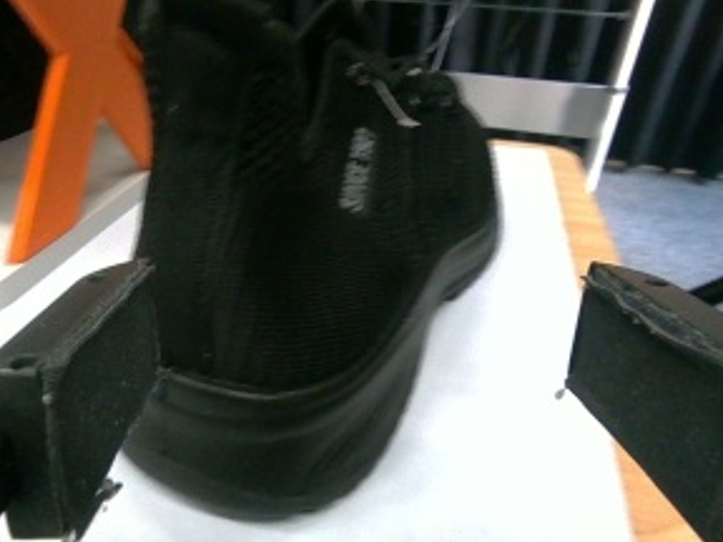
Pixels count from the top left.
<question>quick q: point (x=553, y=156) under 31 centimeters from the cam?</question>
<answer>no</answer>
<question>Point (x=641, y=146) — depth, in cm? Leave out the unit.</question>
<answer>205.6</answer>
<question>What is the depth value of point (x=89, y=304), in cm? Leave out the unit.</question>
<answer>7.4</answer>
<question>From where the camera stands, is point (x=493, y=36) or point (x=94, y=171) closer?</question>
<answer>point (x=94, y=171)</answer>
<question>What's the depth to point (x=445, y=538), in cm? Leave out the unit.</question>
<answer>14.7</answer>
<question>Could you estimate how far point (x=415, y=131) is from the camera, in cm? Leave out the unit.</question>
<answer>21.0</answer>
<question>I want to know how far point (x=553, y=156) is from point (x=493, y=36). [cm] Leave out the unit.</question>
<answer>163.2</answer>
